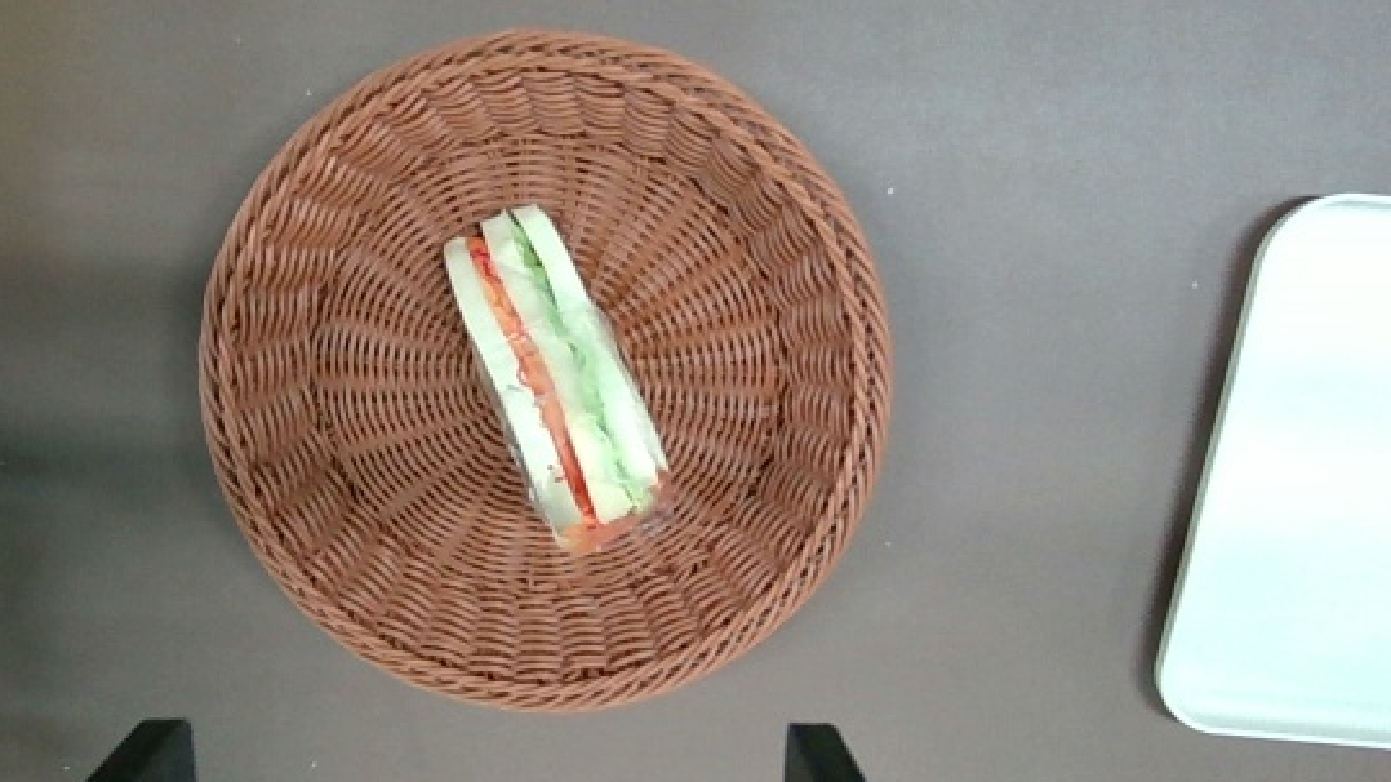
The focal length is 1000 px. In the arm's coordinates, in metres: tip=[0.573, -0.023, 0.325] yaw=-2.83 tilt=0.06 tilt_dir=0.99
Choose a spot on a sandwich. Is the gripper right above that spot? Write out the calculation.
Sandwich: pixel (556, 375)
Going straight down, the gripper lands at: (561, 443)
Error right in the image ≈ -0.003 m
Error up in the image ≈ 0.022 m
Image right, in the arm's axes = (cos(yaw), sin(yaw)) = (cos(-2.83), sin(-2.83)) = (-0.952, -0.307)
Image up, in the arm's axes = (-sin(yaw), cos(yaw)) = (0.307, -0.952)
Move = error right × image right + error up × image up = -0.003 × (-0.952, -0.307) + 0.022 × (0.307, -0.952) = (0.010, -0.020) m
New position = tip + move = (0.573, -0.023) + (0.010, -0.020) = (0.583, -0.043) m
Length of the move = √(0.010² + (-0.020)²) = 0.022 m
Lined up (within 0.02 m)? 0.022 ≥ 0.02, so no
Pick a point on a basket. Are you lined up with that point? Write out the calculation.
Basket: pixel (331, 530)
Going straight down, the gripper lands at: (561, 443)
Error right in the image ≈ -0.114 m
Error up in the image ≈ -0.062 m
Image right, in the arm's axes = (cos(yaw), sin(yaw)) = (cos(-2.83), sin(-2.83)) = (-0.952, -0.307)
Image up, in the arm's axes = (-sin(yaw), cos(yaw)) = (0.307, -0.952)
Move = error right × image right + error up × image up = -0.114 × (-0.952, -0.307) + (-0.062) × (0.307, -0.952) = (0.089, 0.094) m
New position = tip + move = (0.573, -0.023) + (0.089, 0.094) = (0.662, 0.071) m
Length of the move = √(0.089² + 0.094²) = 0.129 m
Lined up (within 0.02 m)? 0.129 ≥ 0.02, so no
